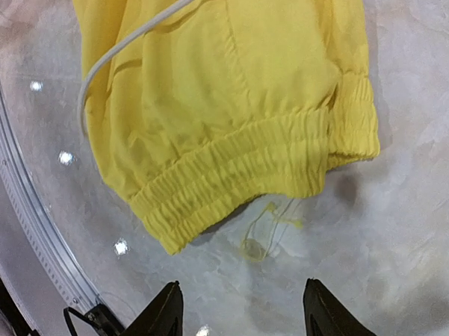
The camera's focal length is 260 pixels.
Is the gathered elastic waistband less than 140 mm away from the gripper tips or not? Reply YES or NO.
YES
How far in front of the end effector tip, along its axis, is the drawstring in millimetres? Roughly is fine.
104 mm
Left or right: where is the drawstring relative to the jaws?
Left
If I want the jaws centered on the drawstring vertically in the wrist view, how far up or down do I go in millimetres? Roughly is fine.
100 mm up
